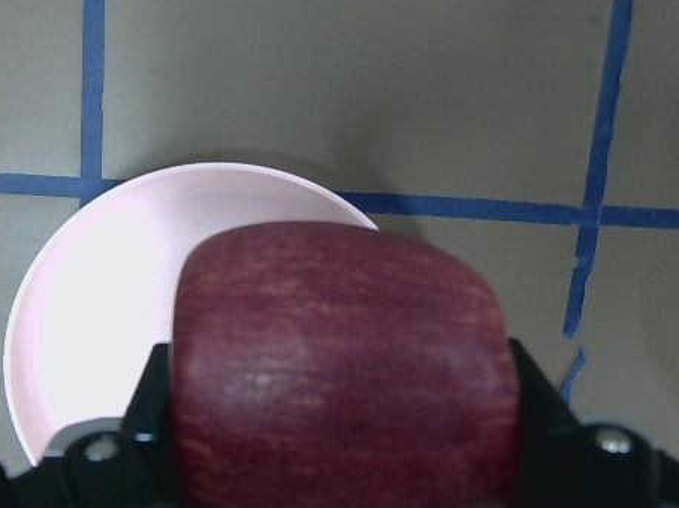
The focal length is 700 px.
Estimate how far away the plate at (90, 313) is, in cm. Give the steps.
True size ≈ 15.9 cm
Opposite edges: (5, 384), (287, 173)
Size in the image = √((287 − 5)² + (384 − 173)²) = 352 px
Distance from the camera = focal length × true size ÷ size in the image = 700 × 15.9 ÷ 352 = 31.6 cm
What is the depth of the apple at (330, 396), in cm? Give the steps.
True size ≈ 6.1 cm
Opposite edges: (171, 396), (516, 396)
Size in the image = 516 − 171 = 345 px
Distance from the camera = focal length × true size ÷ size in the image = 700 × 6.1 ÷ 345 = 12.4 cm
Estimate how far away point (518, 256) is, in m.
0.341
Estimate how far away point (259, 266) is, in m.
0.128
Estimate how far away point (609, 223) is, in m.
0.339
